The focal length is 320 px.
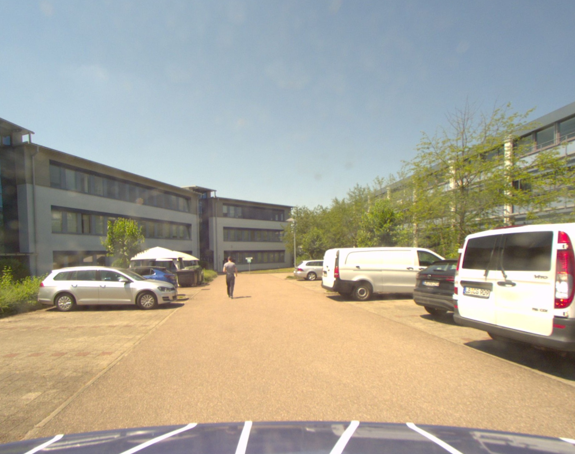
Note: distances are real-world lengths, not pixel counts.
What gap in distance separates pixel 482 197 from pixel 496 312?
1930 centimetres

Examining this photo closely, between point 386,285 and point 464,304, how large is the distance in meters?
5.97

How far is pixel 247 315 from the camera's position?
9.12m

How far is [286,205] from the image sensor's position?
51.0 metres

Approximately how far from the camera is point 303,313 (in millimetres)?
9500

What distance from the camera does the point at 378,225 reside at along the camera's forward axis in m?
13.6

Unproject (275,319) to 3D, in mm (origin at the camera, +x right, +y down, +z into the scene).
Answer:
(-356, 2566, 8567)

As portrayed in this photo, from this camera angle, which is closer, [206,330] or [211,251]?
[206,330]

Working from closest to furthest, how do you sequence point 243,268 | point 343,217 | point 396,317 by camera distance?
point 396,317
point 343,217
point 243,268

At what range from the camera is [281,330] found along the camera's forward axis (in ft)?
23.5

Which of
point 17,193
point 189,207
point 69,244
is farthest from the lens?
point 189,207

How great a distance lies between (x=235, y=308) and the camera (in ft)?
35.1

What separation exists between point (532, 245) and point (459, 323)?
1546mm

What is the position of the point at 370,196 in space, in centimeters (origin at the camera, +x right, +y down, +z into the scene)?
(864, -317, 3615)

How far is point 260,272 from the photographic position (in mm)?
37507

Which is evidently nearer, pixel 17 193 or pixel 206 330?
pixel 206 330

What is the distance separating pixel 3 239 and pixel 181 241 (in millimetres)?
17352

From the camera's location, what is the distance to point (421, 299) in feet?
24.8

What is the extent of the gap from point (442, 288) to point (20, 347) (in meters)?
8.97

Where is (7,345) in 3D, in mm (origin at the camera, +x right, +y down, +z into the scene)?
(-5941, 2462, 5756)

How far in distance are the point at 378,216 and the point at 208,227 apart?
30.8m

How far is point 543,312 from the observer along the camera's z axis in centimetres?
405

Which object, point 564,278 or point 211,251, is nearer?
point 564,278
